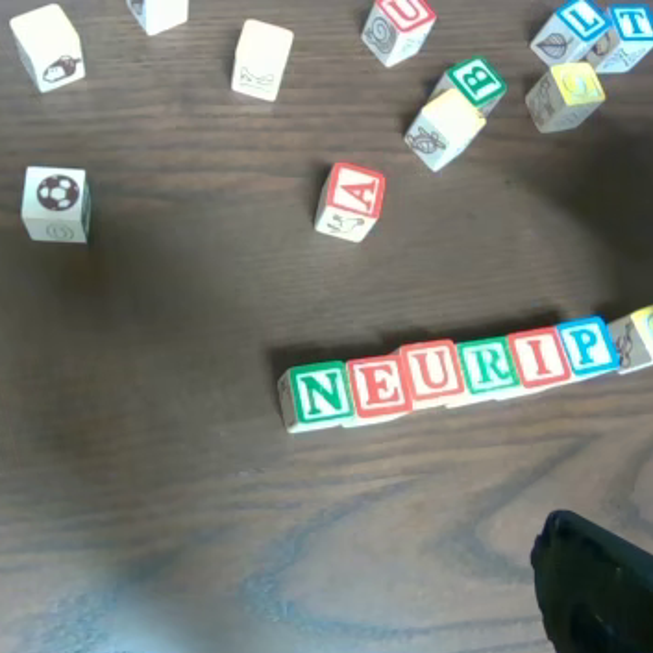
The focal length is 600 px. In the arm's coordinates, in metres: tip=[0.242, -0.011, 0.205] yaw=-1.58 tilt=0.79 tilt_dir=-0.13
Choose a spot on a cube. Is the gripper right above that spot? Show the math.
Cube: pixel (348, 198)
Where the gripper would land: (183, 540)
Gap right in the image ~ 0.081 m
Gap up in the image ~ 0.179 m
Image right, in the arm's axes = (cos(yaw), sin(yaw)) = (cos(-1.58), sin(-1.58)) = (-0.009, -1.000)
Image up, in the arm's axes = (-sin(yaw), cos(yaw)) = (1.000, -0.009)
Move = gap right * image right + gap up * image up = 0.081 * (-0.009, -1.000) + 0.179 * (1.000, -0.009) = (0.178, -0.083) m
Goal = tip + move = (0.242, -0.011) + (0.178, -0.083) = (0.420, -0.094) m
Length of the move = sqrt(0.178**2 + (-0.083)**2) = 0.196 m
Lined up (within 0.02 m)? 0.196 >= 0.02, so no
